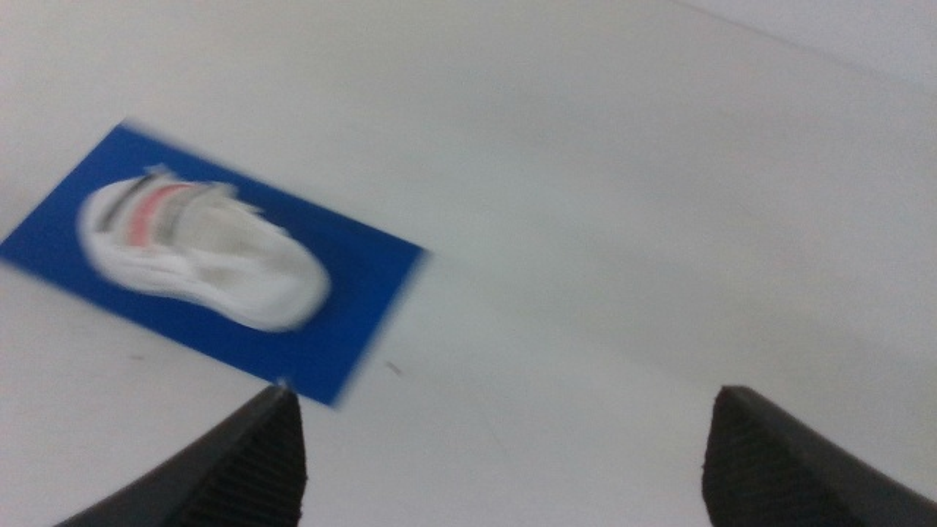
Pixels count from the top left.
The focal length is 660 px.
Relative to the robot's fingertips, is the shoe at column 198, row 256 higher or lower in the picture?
higher
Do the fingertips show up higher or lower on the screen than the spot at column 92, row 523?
higher
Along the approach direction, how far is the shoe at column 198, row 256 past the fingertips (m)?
0.188 meters
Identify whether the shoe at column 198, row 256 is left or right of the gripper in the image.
left
